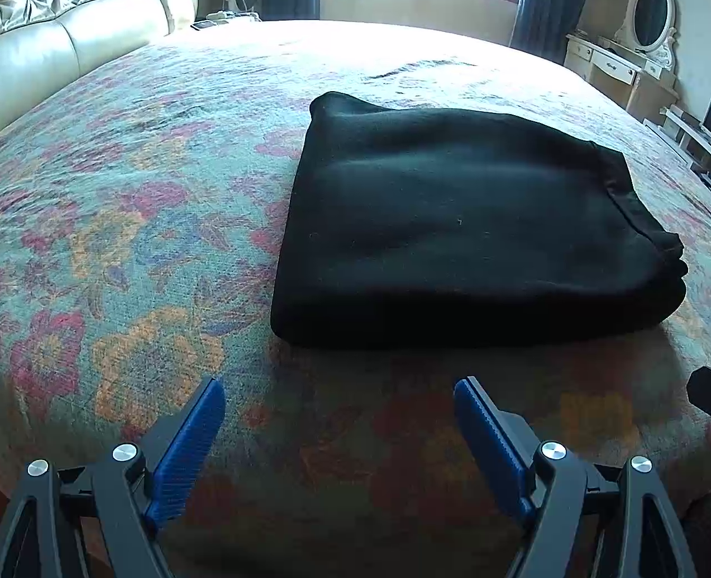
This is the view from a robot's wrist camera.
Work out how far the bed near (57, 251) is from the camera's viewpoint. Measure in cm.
20.5 centimetres
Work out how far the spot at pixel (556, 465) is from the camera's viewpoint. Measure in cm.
6.4 centimetres
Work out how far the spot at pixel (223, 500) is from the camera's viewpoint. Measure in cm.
12.3 centimetres
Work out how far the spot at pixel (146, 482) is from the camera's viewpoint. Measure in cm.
6.0 centimetres
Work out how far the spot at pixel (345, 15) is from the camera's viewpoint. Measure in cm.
232.7 centimetres
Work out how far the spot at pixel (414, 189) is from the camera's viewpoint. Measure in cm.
19.6 centimetres
